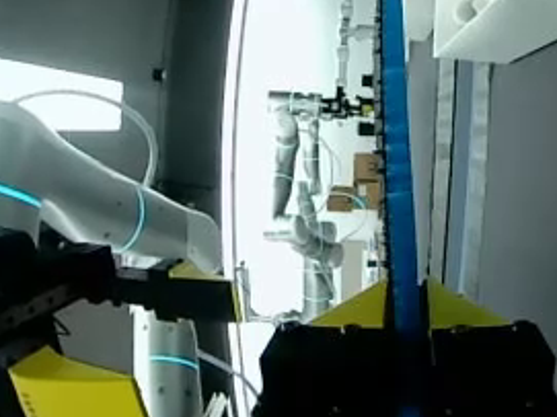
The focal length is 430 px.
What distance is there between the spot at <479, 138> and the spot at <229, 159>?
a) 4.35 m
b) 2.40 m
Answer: a)
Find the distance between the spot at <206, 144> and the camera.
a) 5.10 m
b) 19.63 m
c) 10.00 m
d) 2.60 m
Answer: a)
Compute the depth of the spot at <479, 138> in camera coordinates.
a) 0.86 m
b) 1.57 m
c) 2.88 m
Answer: a)
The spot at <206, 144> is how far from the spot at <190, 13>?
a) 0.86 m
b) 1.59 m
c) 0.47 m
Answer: b)
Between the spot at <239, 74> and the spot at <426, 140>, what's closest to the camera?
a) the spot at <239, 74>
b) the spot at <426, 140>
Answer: b)
